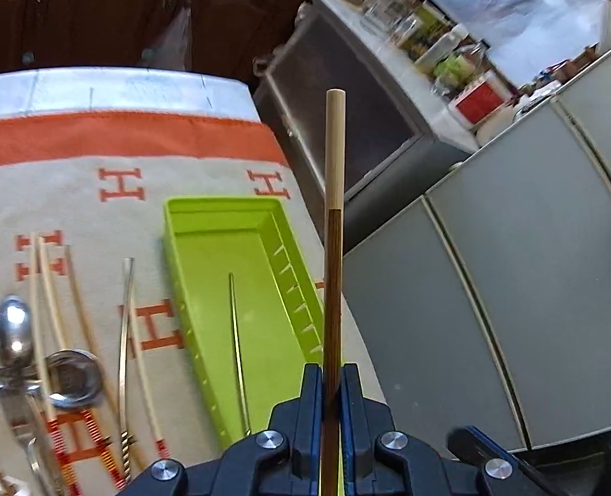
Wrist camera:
**Question:** Pixel column 419, row 157 vs pixel column 169, row 429: how much deeper into the scene is the first? In cm, please. No need to be exact. Answer in JSON.
**Answer:** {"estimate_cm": 42}

**Question:** At what distance from the camera does pixel column 600, row 366 appear? In cm, please. No need to be exact. Answer in JSON.
**Answer:** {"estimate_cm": 37}

**Question:** What's the distance between pixel column 430, row 48 and pixel column 40, row 308? In cm, please. No need to be exact. Answer in JSON.
**Answer:** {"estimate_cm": 97}

**Question:** Quick one: depth of pixel column 430, row 48? In cm, please. No need to be exact. Answer in JSON.
**Answer:** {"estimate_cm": 75}

**Question:** Estimate depth: pixel column 40, row 308. In cm, please. No need to be exact. Answer in JSON.
**Answer:** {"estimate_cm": 20}

**Question:** Please verify whether the lens is less than 10 cm from pixel column 93, row 130. Answer in JSON.
**Answer:** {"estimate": false}

**Question:** Tell me the distance from the viewpoint to pixel column 510, row 35. In cm, please. No need to be exact. Answer in JSON.
**Answer:** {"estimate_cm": 68}

